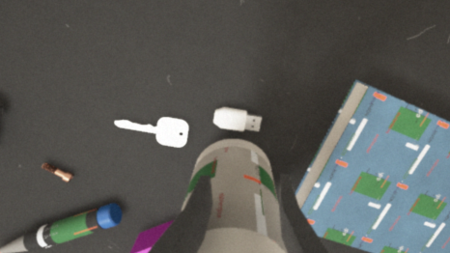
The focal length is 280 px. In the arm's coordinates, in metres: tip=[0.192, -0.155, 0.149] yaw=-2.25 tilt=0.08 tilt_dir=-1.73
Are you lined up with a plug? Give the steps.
Plug: at (237, 120)
Going straight down, the gripper lands at: (243, 129)
Gap right in the picture ≈ -0.005 m
Gap up in the picture ≈ 0.009 m
Picture right, in the arm's axes = (cos(yaw), sin(yaw)) = (cos(-2.25), sin(-2.25)) = (-0.628, -0.778)
Picture up, in the arm's axes = (-sin(yaw), cos(yaw)) = (0.778, -0.628)
Move = gap right × picture right + gap up × picture up = -0.005 × (-0.628, -0.778) + 0.009 × (0.778, -0.628) = (0.010, -0.002) m
New position = tip + move = (0.192, -0.155) + (0.010, -0.002) = (0.202, -0.157) m
Distance to move = √(0.010² + (-0.002)²) = 0.010 m
Lined up (within 0.02 m)? 0.010 < 0.02, so yes
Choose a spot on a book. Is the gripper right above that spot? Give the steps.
Book: at (415, 185)
Going straight down, the gripper lands at: (243, 129)
Gap right in the picture ≈ 0.139 m
Gap up in the picture ≈ -0.047 m
Picture right, in the arm's axes = (cos(yaw), sin(yaw)) = (cos(-2.25), sin(-2.25)) = (-0.628, -0.778)
Picture up, in the arm's axes = (-sin(yaw), cos(yaw)) = (0.778, -0.628)
Move = gap right × picture right + gap up × picture up = 0.139 × (-0.628, -0.778) + (-0.047) × (0.778, -0.628) = (-0.124, -0.079) m
New position = tip + move = (0.192, -0.155) + (-0.124, -0.079) = (0.068, -0.234) m
Distance to move = √((-0.124)² + (-0.079)²) = 0.147 m
Lined up (within 0.02 m)? 0.147 ≥ 0.02, so no
